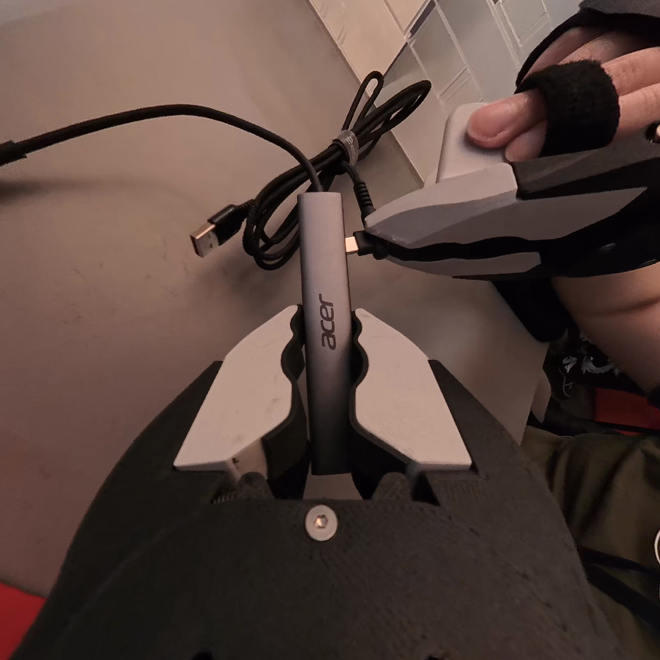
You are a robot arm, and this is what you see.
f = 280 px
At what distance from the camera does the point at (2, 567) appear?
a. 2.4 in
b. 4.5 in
b

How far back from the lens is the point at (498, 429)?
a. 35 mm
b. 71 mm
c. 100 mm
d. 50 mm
b

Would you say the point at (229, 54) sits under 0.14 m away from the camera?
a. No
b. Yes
a

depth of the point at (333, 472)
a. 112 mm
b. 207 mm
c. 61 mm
a

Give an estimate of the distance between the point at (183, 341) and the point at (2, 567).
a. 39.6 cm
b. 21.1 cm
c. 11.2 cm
c

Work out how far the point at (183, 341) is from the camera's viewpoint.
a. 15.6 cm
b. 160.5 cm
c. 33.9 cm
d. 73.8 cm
a

